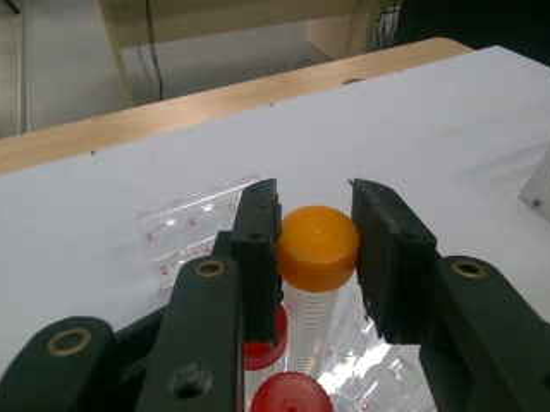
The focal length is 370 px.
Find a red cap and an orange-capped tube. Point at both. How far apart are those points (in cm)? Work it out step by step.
Red cap: at (291, 392), depth: about 7.9 cm
Orange-capped tube: at (318, 244), depth: about 9.7 cm
Offset in the image plane: about 3.1 cm
Depth offset = 9.7 - 7.9 = 1.8 cm
Straight-line distance = sqrt(offset in the image plane^2 + depth offset^2) = sqrt(3.1^2 + 1.8^2) = 3.6 cm
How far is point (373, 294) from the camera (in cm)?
8.9
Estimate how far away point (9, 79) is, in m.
1.905
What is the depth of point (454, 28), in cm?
120.3
